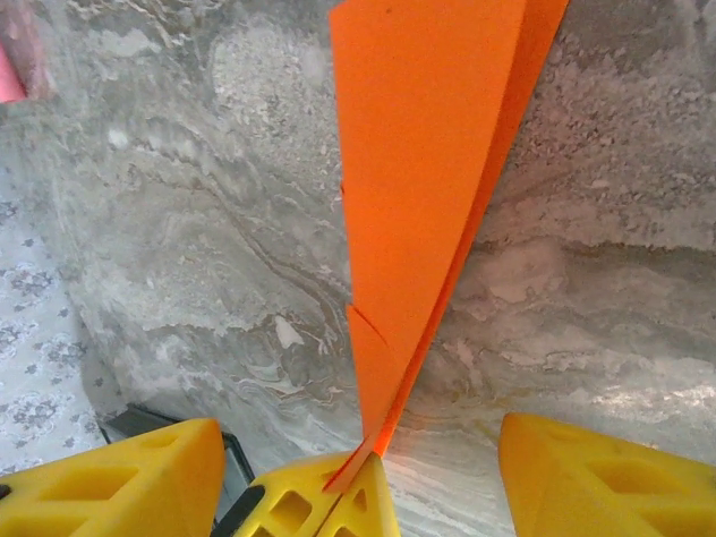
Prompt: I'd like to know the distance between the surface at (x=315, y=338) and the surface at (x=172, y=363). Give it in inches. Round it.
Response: approx. 9 inches

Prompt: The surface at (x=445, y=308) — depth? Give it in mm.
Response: approx. 143 millimetres

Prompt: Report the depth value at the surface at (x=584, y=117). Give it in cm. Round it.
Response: approx. 10 centimetres

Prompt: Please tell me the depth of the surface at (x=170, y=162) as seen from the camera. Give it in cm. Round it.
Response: approx. 24 centimetres

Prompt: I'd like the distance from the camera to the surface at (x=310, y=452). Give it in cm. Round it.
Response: approx. 25 centimetres

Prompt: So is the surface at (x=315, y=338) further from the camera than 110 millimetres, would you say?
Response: yes

